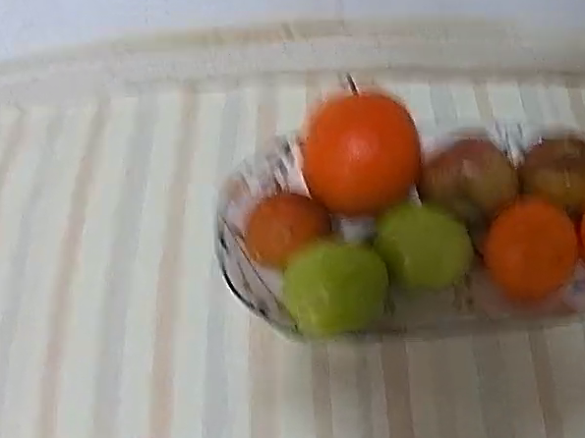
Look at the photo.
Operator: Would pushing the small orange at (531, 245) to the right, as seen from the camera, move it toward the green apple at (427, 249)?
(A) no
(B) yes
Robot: A
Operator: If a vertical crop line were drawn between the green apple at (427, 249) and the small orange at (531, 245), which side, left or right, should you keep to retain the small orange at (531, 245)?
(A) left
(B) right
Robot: B
